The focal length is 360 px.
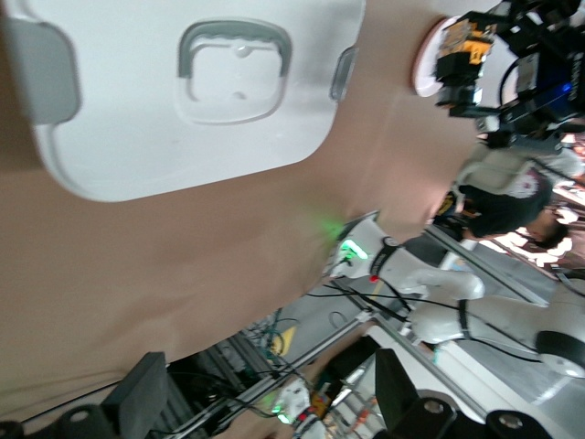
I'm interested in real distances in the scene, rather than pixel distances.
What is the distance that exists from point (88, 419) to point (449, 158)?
143.7 cm

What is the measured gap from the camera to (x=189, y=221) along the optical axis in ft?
2.02

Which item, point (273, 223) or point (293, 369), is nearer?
point (273, 223)

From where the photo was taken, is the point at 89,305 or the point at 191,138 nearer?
the point at 191,138

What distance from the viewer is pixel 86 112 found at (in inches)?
10.29

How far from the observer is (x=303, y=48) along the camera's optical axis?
36.7 centimetres

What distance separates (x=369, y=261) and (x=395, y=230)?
15.69 inches

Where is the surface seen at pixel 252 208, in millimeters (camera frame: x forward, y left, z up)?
(713, 86, 29)

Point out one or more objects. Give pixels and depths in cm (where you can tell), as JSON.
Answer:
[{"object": "held switch", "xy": [462, 41]}, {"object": "box", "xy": [138, 137], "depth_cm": 30.0}]

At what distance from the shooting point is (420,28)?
76.0 cm

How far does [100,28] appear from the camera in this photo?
239mm

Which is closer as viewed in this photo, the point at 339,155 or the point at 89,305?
the point at 89,305

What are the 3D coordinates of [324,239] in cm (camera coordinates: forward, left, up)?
(100.9, -8.4, -4.5)

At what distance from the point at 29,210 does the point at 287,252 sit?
22.75 inches

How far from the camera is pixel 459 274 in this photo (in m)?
0.94

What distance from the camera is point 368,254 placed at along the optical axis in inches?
40.89

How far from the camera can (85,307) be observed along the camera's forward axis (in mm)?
565

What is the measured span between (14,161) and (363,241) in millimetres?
850
